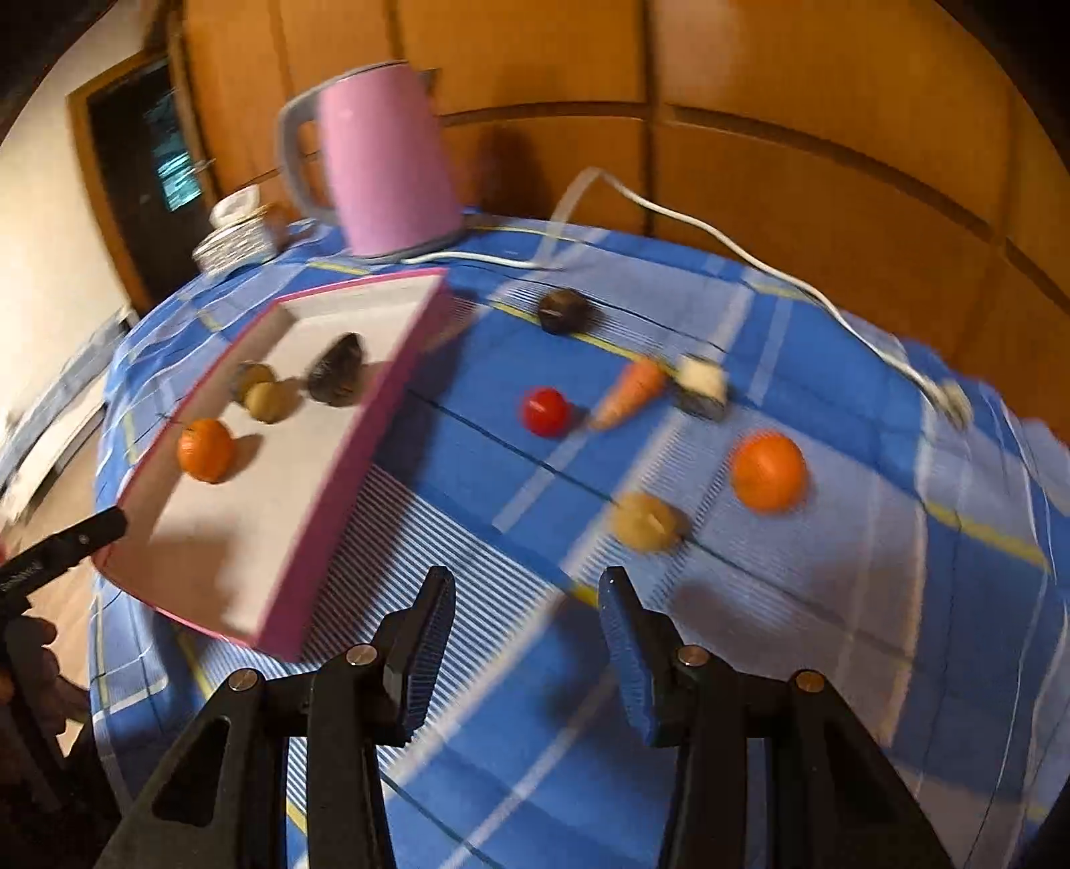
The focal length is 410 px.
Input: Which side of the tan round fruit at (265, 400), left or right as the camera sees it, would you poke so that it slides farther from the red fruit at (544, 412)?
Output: right
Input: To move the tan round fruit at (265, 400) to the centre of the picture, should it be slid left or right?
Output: right
